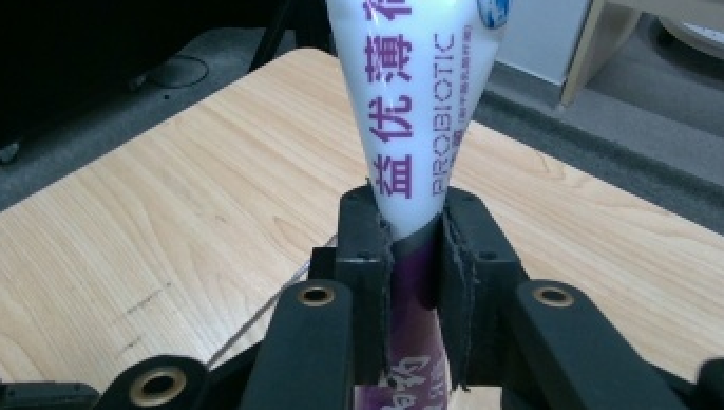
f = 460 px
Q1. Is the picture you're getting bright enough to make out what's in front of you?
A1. Yes, it's well lit.

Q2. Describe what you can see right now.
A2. My black gripper is holding a white and purple tube with Chinese characters and the word PROBIOTIC on it, above a light wooden table with a grey floor beyond.

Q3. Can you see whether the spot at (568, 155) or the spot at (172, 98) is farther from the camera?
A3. I think the spot at (172, 98).

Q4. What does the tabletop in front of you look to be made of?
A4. Light wood or wood laminate.

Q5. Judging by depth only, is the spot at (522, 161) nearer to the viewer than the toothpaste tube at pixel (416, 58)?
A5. No

